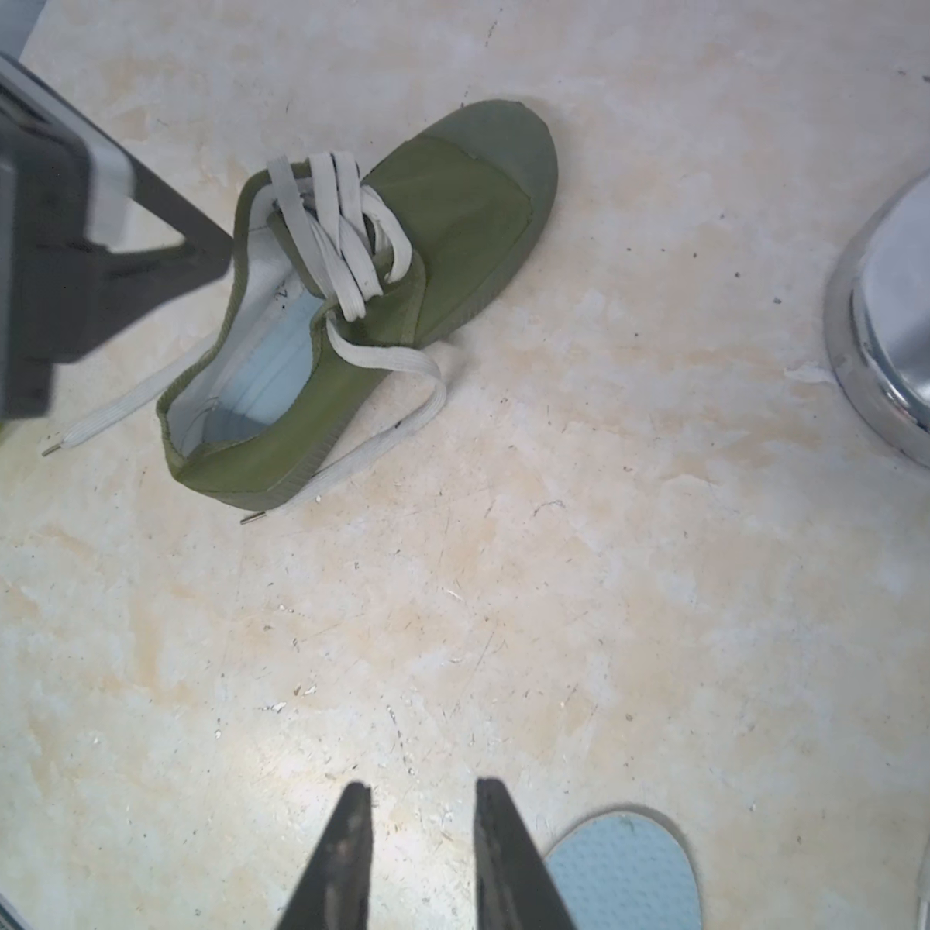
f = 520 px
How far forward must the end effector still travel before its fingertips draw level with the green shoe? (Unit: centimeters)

Estimated 19.8 cm.

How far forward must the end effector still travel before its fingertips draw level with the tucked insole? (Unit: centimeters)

Estimated 24.1 cm.

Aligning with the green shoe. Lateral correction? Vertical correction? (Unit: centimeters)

Roughly 3.1 cm to the left and 6.1 cm up.

